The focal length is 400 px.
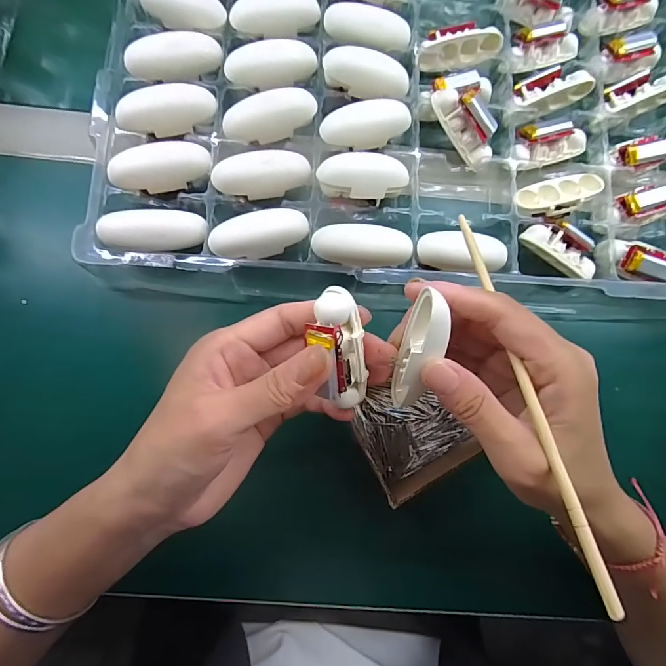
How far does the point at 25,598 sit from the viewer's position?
0.665 ft

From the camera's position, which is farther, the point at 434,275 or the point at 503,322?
the point at 434,275

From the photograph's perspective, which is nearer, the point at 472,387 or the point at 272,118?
the point at 472,387

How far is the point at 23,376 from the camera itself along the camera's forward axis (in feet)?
1.184

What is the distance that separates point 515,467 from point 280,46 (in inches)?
12.19

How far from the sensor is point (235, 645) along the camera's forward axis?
0.878 feet

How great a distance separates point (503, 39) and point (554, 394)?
0.948ft

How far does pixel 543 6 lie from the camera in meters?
0.329

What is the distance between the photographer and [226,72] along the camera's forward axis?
11.35 inches

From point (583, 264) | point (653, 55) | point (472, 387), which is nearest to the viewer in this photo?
point (472, 387)

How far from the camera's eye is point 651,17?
333 mm

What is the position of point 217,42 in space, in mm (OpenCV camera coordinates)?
(-84, -213, 294)

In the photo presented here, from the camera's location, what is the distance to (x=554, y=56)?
1.056ft

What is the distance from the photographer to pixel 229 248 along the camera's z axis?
26.9 centimetres

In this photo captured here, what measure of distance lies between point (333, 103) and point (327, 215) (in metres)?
0.086

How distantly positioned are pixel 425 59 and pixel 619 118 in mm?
158

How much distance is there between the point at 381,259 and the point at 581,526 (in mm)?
184

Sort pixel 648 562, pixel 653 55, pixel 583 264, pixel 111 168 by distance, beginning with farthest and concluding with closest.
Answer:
1. pixel 653 55
2. pixel 583 264
3. pixel 111 168
4. pixel 648 562

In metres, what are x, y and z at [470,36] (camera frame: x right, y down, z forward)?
(0.106, -0.228, 0.309)

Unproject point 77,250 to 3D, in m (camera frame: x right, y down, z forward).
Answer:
(-0.164, -0.053, 0.257)

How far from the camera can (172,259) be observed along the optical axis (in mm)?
257

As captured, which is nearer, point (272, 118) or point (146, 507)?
point (146, 507)

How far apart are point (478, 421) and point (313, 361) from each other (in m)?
0.079
